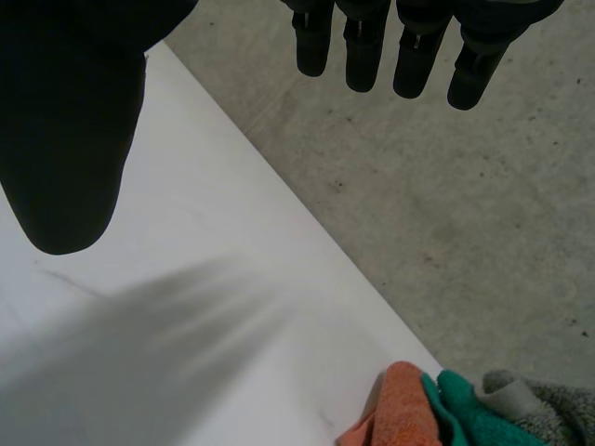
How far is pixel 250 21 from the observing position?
27.83 inches

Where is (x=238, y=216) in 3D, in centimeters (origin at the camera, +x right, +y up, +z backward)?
(-6.7, 0.4, -43.8)

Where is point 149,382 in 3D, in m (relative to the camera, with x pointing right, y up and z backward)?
(-0.082, -0.092, -0.206)

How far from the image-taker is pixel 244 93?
72.5 centimetres

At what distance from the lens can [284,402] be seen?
0.904 feet

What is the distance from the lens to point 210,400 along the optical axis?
0.228 metres

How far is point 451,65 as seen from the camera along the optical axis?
1.943 ft

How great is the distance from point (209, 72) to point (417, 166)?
1.493ft

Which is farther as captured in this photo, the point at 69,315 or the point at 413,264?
the point at 413,264

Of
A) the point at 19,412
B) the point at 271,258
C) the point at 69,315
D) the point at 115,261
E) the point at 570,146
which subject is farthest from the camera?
the point at 570,146

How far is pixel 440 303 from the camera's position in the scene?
2.066ft

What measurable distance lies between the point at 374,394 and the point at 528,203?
400 mm

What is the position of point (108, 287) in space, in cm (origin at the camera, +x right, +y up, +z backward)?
(-11.8, -4.3, -23.0)

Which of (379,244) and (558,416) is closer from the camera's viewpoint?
(558,416)

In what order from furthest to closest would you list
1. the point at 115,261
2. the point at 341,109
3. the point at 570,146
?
1. the point at 341,109
2. the point at 570,146
3. the point at 115,261

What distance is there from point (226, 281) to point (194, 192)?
120 mm

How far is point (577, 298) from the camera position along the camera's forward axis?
55.8 cm

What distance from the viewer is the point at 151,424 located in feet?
0.623

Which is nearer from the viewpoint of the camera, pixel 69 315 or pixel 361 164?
pixel 69 315

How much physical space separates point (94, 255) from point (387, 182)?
509 millimetres

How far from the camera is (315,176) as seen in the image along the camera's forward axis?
27.10 inches

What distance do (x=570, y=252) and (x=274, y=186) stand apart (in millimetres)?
478

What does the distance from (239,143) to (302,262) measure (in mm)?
281
